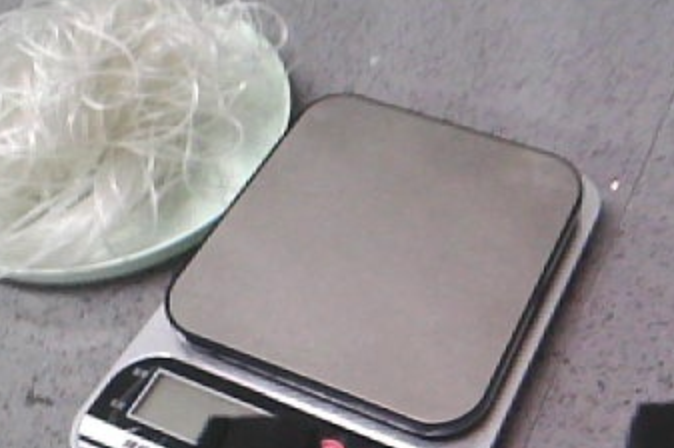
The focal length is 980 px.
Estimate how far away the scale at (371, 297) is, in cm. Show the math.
Actual size: about 14.0 cm
Opposite edges: (194, 255), (512, 401)
Size in the image = sqrt((512 - 194)^2 + (401 - 255)^2) = 350 px
Depth = focal length * actual size / size in the image = 980 * 14.0 / 350 = 39.2 cm
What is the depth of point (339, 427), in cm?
36.4
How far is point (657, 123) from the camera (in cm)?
49.5
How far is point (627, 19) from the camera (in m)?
0.545
